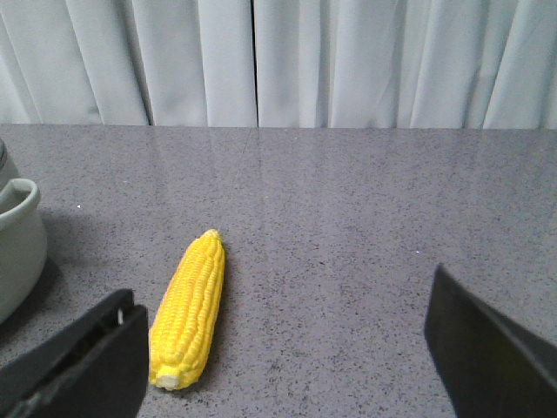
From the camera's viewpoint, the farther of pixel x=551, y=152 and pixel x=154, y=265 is pixel x=551, y=152.
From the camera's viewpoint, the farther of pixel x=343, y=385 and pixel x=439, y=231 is pixel x=439, y=231.
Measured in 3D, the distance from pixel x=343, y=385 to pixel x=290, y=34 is 527 millimetres.
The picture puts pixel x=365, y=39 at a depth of 667 millimetres.
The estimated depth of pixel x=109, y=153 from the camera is 684 millimetres.
